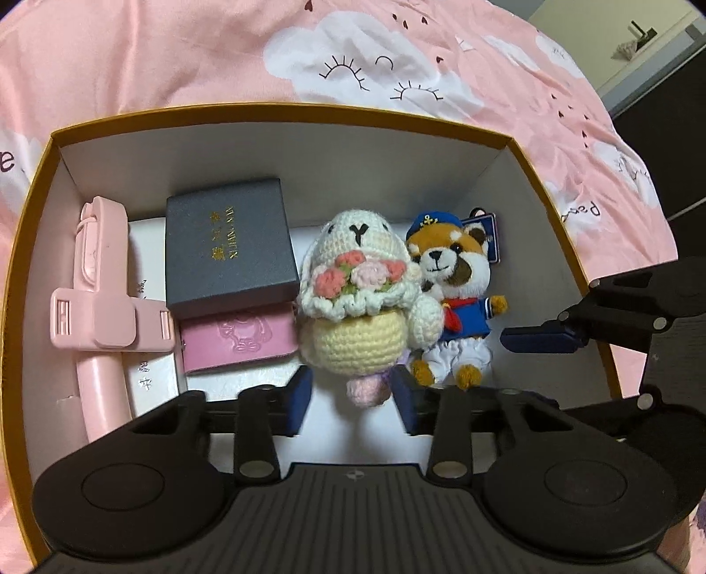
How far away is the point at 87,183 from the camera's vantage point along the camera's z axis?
13.6 centimetres

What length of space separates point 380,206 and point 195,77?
0.199 meters

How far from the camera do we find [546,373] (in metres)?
0.197

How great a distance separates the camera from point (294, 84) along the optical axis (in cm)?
25.3

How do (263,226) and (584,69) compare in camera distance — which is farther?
(584,69)

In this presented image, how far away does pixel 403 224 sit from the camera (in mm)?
274

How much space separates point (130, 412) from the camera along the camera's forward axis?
0.135 metres

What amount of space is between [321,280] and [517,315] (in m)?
0.153

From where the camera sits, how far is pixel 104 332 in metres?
0.119

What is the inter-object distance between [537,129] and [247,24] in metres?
0.421

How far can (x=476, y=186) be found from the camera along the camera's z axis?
24.4 cm

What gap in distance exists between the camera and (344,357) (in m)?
0.160

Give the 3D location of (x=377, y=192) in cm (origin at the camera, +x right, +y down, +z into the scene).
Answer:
(1.7, -7.5, 23.2)

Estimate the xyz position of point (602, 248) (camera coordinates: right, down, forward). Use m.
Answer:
(0.294, -0.055, 0.305)

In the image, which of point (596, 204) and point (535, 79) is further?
point (535, 79)

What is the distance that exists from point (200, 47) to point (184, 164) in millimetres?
152

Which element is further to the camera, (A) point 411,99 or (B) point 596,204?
(B) point 596,204

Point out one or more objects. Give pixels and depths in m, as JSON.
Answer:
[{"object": "pink wallet", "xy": [238, 342], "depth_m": 0.189}, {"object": "crocheted white rabbit", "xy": [358, 292], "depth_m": 0.156}, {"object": "stuffed sailor dog", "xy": [459, 300], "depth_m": 0.209}, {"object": "white card", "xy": [150, 265], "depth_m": 0.176}, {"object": "dark grey box", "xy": [230, 247], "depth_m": 0.171}, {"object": "pink bedsheet", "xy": [177, 53], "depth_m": 0.191}]
